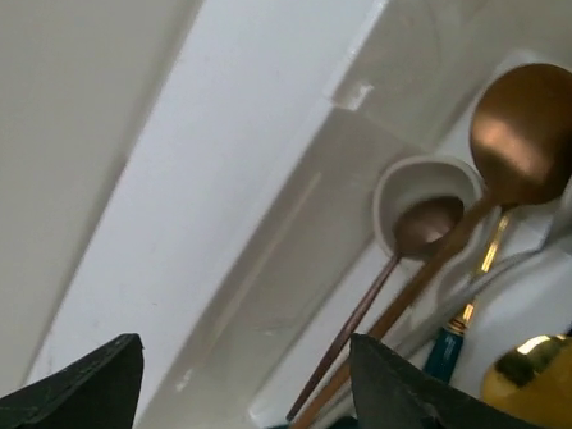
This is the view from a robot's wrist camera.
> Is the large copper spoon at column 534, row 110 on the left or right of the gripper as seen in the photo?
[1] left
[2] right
2
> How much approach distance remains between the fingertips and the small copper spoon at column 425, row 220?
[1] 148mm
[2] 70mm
2
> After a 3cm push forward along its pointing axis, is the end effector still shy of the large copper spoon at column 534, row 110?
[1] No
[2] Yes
2
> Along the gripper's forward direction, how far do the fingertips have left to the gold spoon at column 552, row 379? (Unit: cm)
0.8cm
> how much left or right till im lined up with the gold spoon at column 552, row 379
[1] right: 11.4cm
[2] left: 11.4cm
1
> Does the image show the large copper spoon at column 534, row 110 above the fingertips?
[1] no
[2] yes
2
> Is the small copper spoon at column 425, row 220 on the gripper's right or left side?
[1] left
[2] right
2
